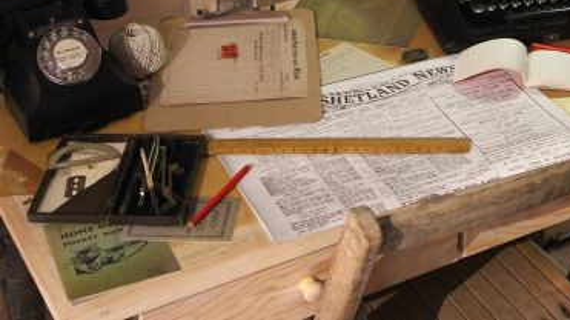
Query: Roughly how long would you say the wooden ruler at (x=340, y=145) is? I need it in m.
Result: 0.30 m.
